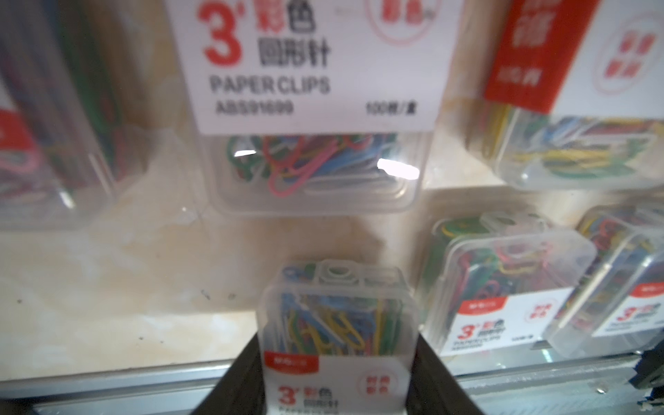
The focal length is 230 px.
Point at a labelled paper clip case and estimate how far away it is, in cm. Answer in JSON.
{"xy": [506, 265], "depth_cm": 8.1}
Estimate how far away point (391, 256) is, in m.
0.102
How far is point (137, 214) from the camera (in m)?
0.077
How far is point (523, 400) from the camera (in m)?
0.193
